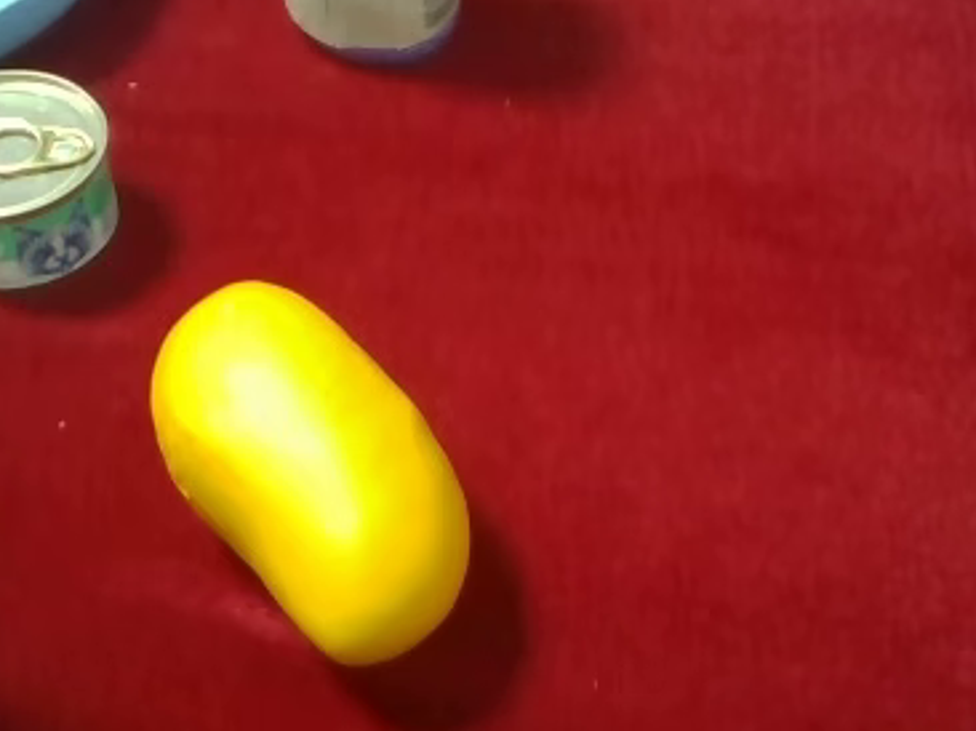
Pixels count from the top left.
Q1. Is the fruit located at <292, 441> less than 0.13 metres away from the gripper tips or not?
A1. no

